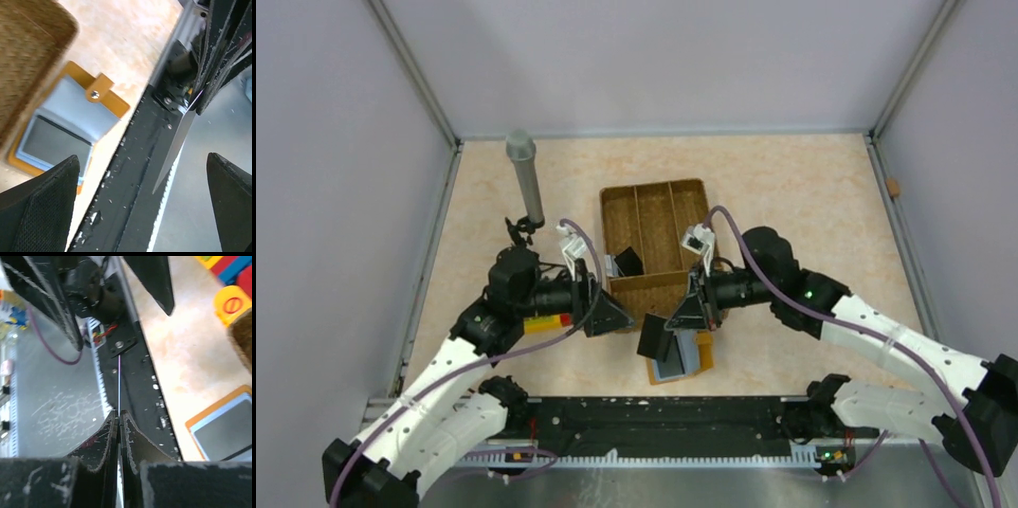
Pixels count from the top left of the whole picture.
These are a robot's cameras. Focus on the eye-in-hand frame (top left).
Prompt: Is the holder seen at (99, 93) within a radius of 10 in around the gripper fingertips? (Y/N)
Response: Y

